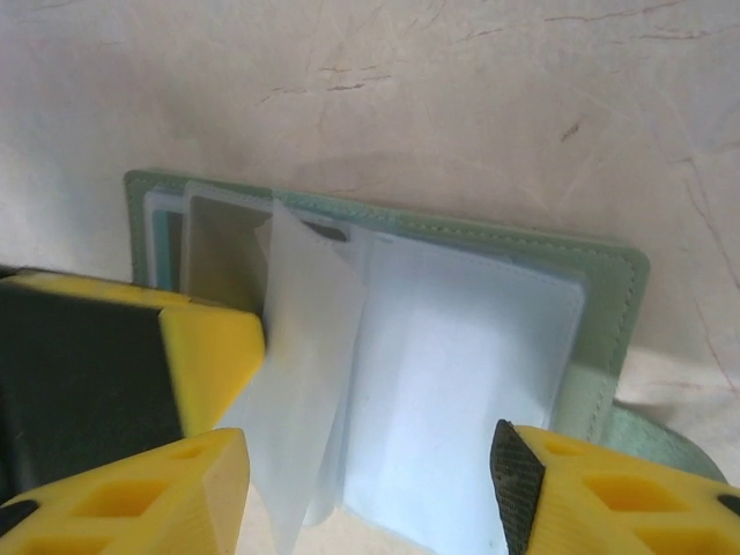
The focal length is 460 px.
Prompt: Need to know if the card holder at (607, 289) is further from the camera than the spot at pixel (213, 119).
Response: No.

Prompt: Please estimate how far the card holder at (607, 289) lies from the spot at pixel (29, 374). Answer in a sentence.
Response: As the crow flies, the card holder at (607, 289) to the spot at pixel (29, 374) is 130 mm.

Prompt: So how far away from us is the spot at pixel (76, 421) in this picture? Answer in a sentence.
Response: Looking through the camera, the spot at pixel (76, 421) is about 99 mm away.

